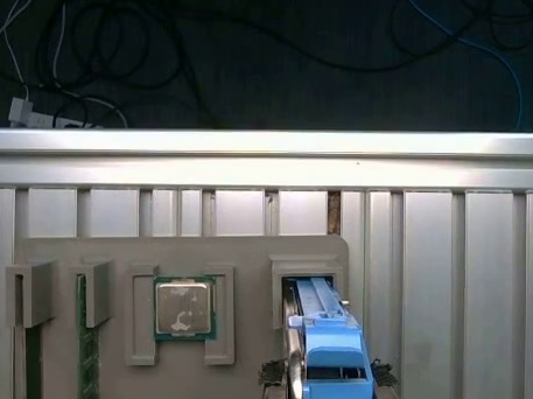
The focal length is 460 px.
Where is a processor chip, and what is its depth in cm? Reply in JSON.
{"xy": [186, 314], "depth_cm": 27.0}
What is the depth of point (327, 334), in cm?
14.5
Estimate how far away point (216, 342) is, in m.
0.273
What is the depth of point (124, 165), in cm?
29.2
